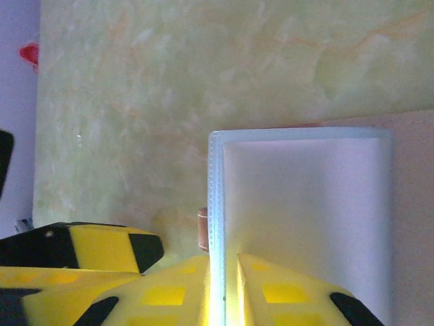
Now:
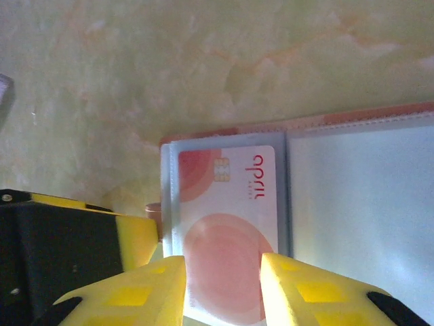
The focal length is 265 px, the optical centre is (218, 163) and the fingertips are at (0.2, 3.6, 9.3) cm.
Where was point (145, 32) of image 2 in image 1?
[201, 33]
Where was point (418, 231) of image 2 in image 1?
out of view
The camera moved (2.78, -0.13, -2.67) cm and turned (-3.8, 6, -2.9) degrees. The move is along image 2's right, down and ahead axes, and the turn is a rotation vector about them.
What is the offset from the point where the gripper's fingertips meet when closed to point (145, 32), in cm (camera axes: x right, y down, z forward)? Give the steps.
Match in image 1: (201, 33)
Lens distortion: small
Without the rotation = (201, 33) rotated by (3.8, -6, 2.9) degrees = (179, 7)
Shift in x = 179 - 145 = 34 px
Pixels from centre = 179 - 218 = -39 px
Depth = (focal length * move right - pixels from centre * move ahead) / shift = (265 * 2.78 - (-39) * (-2.67)) / 34 = (736.7 - 104.13) / 34 = 632.57 / 34 = 18.6 cm
Right of the camera = (x - centre x) * depth / focal length = (145 - 218) * 18.6 / 265 = -5.1 cm
Down from the camera = (y - centre y) * depth / focal length = (32 - 163) * 18.6 / 265 = -9.2 cm
Offset = (right, down, depth) - fingertips = (-5.1, -9.2, 18.6) - (0.2, 3.6, 9.3) = (-5.3, -12.8, 9.3) cm
Would closing now pinch that exact spot? no
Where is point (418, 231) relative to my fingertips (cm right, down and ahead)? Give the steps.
Match in image 1: out of view, so can't triangulate
Depth by eye: about 8.7 cm
Right of the camera = (x - centre x) * depth / focal length = (418 - 218) * 8.7 / 265 = 6.6 cm
Down from the camera = (y - centre y) * depth / focal length = (231 - 163) * 8.7 / 265 = 2.2 cm
Offset = (right, down, depth) - fingertips = (6.6, 2.2, 8.7) - (0.2, 3.6, 9.3) = (6.4, -1.4, -0.6) cm
Would closing now pinch that exact spot? no
